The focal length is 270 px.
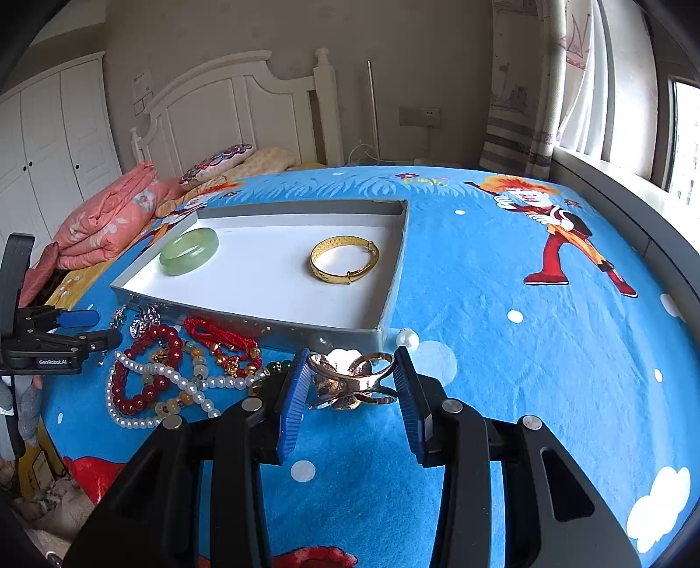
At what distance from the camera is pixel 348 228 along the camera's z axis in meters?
0.279

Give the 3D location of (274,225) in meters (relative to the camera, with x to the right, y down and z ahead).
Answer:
(-0.093, -0.076, 0.309)

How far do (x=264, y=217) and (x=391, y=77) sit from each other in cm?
99.3

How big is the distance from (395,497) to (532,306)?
16.3 centimetres

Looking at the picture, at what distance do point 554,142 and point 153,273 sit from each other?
31.37 inches

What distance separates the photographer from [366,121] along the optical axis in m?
1.001

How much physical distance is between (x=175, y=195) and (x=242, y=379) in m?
1.295

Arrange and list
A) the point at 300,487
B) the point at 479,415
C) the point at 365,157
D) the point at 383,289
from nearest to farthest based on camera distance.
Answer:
the point at 479,415, the point at 300,487, the point at 383,289, the point at 365,157

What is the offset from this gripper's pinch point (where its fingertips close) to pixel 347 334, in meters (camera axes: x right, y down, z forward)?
(-0.003, -0.013, 0.010)

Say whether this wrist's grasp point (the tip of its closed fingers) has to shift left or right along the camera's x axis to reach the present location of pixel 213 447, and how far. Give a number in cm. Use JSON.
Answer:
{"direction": "left", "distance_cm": 4.1}

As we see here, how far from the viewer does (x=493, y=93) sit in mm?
611

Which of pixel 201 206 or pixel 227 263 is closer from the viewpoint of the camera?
pixel 227 263

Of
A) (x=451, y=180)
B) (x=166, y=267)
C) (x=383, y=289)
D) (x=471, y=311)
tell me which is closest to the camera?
(x=471, y=311)

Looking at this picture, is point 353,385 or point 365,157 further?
point 365,157

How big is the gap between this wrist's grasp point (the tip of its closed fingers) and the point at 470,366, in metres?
0.071

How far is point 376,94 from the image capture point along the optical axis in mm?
916

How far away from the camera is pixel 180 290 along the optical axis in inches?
9.14

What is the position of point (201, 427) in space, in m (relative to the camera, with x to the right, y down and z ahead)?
(-0.047, 0.044, 0.067)

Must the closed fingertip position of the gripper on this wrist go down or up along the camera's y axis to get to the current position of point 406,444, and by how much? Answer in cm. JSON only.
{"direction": "down", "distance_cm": 4.0}

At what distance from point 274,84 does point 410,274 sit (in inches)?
48.36

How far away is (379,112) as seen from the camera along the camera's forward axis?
96.8cm

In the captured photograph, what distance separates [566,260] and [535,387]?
16.3 cm

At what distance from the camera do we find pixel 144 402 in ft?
0.413

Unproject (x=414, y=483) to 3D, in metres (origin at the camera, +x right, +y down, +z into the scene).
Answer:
(0.029, 0.090, 0.099)

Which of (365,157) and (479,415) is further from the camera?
(365,157)

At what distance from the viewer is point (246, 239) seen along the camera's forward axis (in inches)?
11.43

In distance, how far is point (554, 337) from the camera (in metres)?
0.147
